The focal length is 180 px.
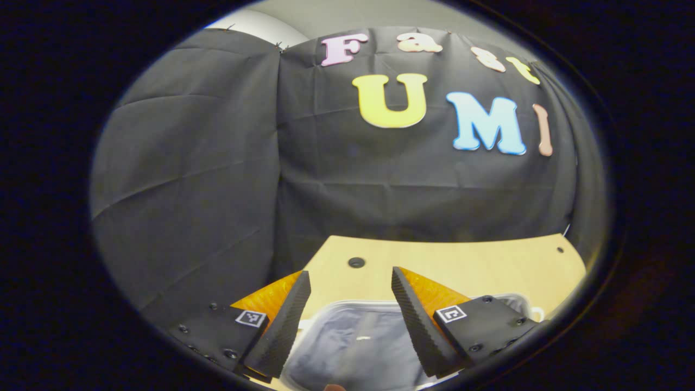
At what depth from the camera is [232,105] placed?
1.875ft

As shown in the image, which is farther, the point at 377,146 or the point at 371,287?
the point at 377,146

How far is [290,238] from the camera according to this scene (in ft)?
3.485

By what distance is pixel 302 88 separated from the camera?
2.605 ft

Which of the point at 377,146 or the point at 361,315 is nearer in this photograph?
the point at 361,315

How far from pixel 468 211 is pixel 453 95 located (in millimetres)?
654

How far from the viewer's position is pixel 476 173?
2.099 ft

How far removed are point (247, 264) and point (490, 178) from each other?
1301 millimetres

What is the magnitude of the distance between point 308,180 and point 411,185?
53.4 centimetres

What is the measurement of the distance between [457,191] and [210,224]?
1113 millimetres

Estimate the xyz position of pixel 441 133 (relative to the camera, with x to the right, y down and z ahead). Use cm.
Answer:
(43.0, -33.9, 65.8)

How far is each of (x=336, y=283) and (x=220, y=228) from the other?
0.573 meters

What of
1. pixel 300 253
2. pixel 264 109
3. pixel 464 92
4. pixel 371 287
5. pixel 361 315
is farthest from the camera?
pixel 300 253

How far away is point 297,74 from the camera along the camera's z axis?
0.769 meters

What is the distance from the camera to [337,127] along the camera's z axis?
0.798 metres

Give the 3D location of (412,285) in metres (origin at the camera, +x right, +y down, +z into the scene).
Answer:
(0.047, 0.071, 0.105)

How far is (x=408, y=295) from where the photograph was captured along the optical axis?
3.63 inches

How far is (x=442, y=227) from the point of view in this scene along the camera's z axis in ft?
2.455

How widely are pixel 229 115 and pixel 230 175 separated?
0.331 meters

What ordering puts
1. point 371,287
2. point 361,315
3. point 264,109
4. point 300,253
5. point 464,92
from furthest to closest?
point 300,253, point 264,109, point 464,92, point 371,287, point 361,315

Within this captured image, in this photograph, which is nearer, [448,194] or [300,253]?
[448,194]

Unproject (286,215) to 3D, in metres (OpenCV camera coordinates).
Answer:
(-0.374, 0.112, 1.022)

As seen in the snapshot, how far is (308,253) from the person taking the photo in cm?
104.1
